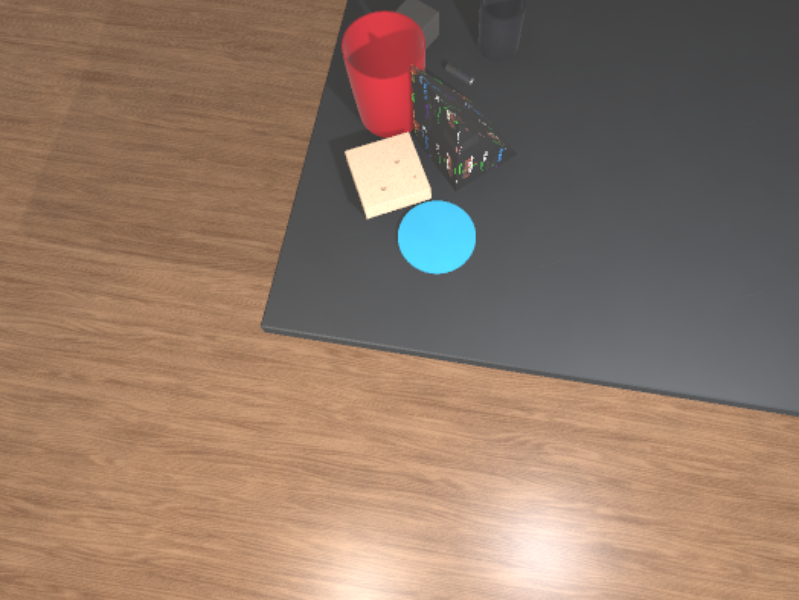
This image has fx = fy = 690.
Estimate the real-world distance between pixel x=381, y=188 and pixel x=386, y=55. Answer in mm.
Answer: 185
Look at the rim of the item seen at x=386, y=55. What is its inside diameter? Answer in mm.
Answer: 98
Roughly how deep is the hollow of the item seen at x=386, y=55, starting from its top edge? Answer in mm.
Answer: 143
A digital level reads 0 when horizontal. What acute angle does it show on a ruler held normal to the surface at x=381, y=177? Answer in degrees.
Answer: 90
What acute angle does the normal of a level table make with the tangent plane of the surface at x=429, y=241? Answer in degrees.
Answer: 90
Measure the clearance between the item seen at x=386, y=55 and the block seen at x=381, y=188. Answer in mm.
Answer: 12
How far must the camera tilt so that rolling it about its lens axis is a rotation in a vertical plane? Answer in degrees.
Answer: 72
